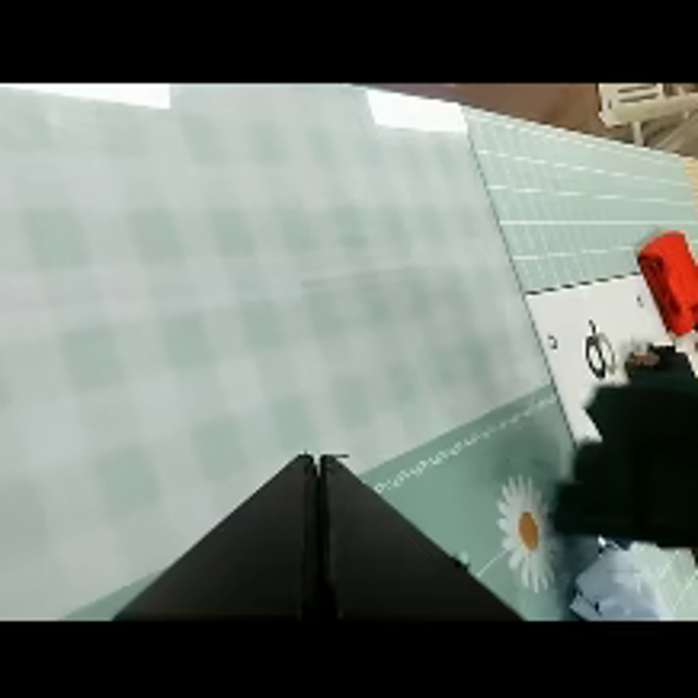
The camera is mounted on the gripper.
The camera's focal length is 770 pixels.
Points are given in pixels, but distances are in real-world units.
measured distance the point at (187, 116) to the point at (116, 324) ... 19.2cm
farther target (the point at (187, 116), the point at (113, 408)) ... the point at (187, 116)
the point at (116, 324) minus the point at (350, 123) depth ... -27.5cm
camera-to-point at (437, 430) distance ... 72.8cm
